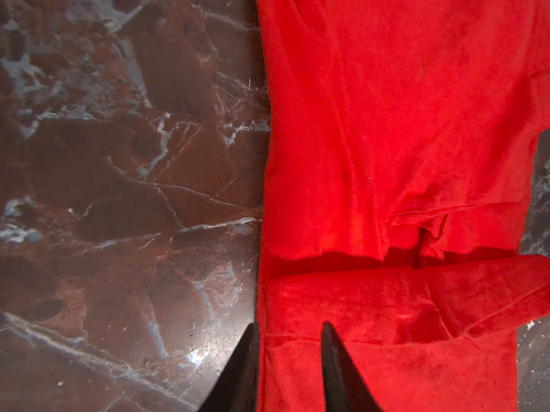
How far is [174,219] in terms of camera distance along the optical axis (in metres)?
0.13

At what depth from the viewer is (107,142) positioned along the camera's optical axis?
4.80 inches

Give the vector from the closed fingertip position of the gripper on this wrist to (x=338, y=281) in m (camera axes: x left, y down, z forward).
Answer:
(-0.033, -0.008, 0.043)

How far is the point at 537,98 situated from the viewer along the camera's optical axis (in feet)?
0.55

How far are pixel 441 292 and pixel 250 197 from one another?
0.472 ft

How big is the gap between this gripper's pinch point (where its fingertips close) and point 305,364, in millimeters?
64

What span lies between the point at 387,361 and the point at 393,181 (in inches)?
4.74

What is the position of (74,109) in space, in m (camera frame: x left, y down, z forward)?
(0.096, -0.043, 0.117)

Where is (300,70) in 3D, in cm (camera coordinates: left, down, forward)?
(-1.4, -6.8, 12.2)

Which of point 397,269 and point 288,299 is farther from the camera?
point 397,269

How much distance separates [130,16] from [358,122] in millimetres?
132

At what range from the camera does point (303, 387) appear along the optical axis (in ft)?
0.47

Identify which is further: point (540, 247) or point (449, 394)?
point (540, 247)

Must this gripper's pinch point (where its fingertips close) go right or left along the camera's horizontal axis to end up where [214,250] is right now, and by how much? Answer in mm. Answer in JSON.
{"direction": "left", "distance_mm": 41}

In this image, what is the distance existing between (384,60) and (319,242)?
0.12 meters

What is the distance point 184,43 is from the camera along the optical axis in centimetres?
12.5

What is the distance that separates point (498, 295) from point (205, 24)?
25.7cm

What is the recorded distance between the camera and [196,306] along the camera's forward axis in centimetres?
14.1

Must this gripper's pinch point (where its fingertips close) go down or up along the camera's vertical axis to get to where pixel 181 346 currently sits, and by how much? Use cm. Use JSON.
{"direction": "down", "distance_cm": 2.7}

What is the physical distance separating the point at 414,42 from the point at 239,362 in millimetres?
197

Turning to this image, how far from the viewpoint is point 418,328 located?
0.14 metres

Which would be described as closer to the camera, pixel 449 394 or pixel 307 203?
pixel 307 203

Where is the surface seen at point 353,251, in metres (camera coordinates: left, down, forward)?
(-0.051, 0.028, 0.147)

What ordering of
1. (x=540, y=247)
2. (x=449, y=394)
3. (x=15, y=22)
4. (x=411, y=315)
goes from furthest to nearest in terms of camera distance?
(x=540, y=247), (x=449, y=394), (x=411, y=315), (x=15, y=22)

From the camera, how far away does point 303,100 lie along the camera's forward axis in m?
0.12

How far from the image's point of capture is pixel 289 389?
140mm

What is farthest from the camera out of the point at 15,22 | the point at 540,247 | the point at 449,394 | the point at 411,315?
the point at 540,247
